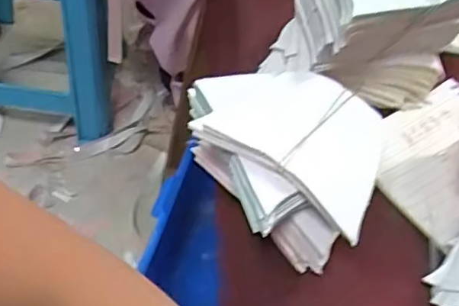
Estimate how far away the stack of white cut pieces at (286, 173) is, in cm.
41.8
